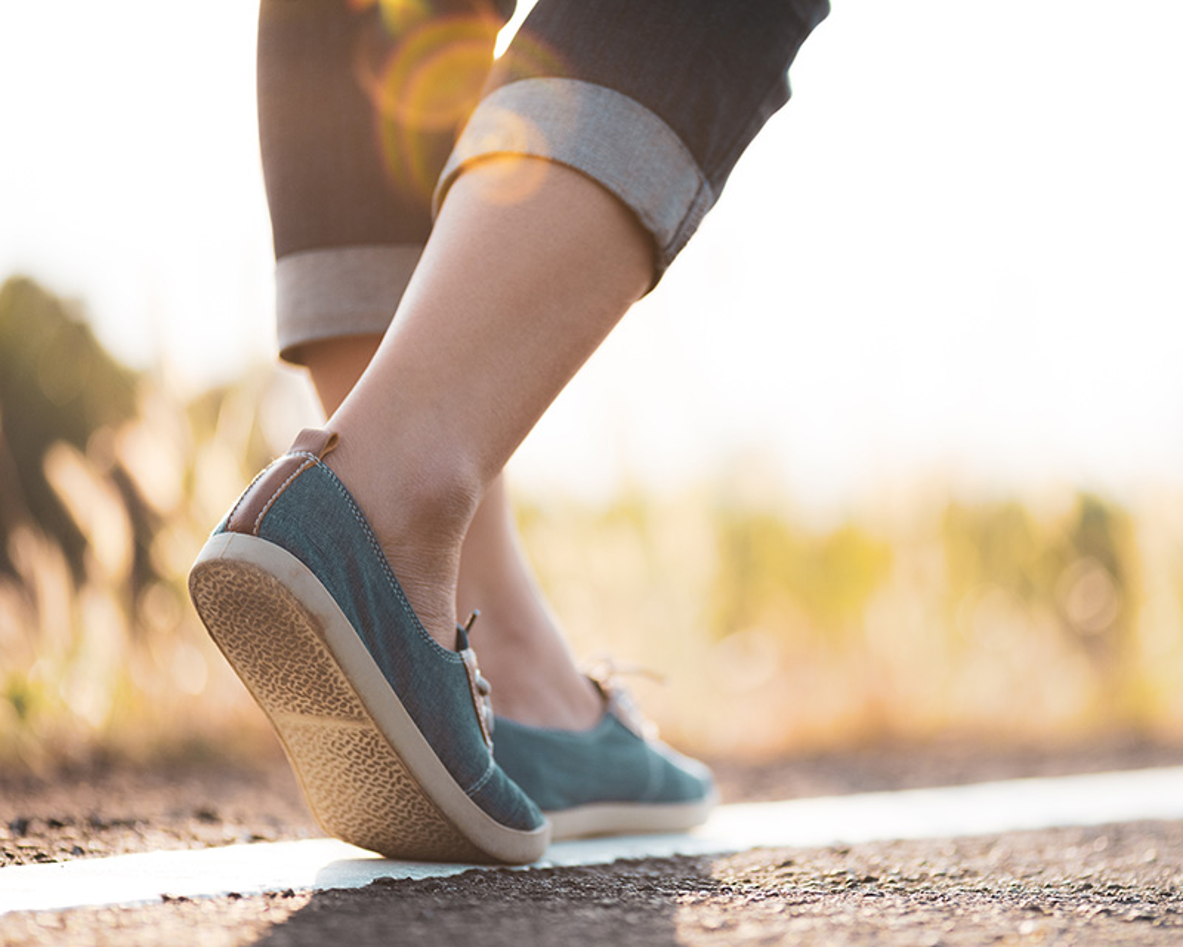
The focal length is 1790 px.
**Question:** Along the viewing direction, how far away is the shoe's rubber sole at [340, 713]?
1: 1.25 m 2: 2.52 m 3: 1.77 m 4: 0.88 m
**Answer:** 4: 0.88 m

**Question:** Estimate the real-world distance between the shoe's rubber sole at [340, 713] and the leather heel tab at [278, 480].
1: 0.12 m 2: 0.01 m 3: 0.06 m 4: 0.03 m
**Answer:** 1: 0.12 m

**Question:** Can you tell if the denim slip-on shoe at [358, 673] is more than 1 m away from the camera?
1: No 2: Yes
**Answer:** 1: No

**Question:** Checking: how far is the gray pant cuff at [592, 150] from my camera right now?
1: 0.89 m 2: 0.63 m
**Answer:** 1: 0.89 m

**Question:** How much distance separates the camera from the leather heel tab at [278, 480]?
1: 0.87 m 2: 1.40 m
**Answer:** 1: 0.87 m

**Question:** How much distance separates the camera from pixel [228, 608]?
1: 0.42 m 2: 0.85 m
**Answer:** 2: 0.85 m

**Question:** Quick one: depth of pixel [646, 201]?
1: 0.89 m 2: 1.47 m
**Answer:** 1: 0.89 m

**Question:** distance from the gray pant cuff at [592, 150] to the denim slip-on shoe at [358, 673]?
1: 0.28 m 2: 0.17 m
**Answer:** 1: 0.28 m

